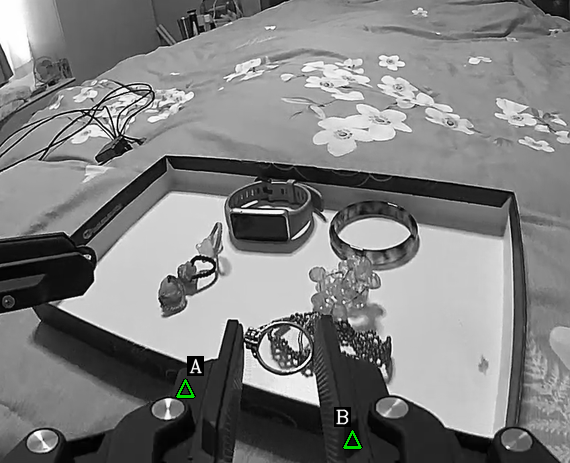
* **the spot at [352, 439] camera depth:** 74 millimetres.
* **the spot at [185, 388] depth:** 90 millimetres.
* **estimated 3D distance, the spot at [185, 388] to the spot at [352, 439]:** 40 millimetres.
